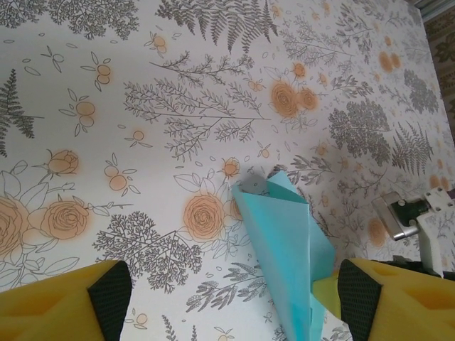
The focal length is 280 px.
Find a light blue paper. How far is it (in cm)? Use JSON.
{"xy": [294, 252], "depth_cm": 22.4}
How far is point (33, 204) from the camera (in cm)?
18.1
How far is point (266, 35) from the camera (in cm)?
33.3
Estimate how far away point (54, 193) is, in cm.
18.8
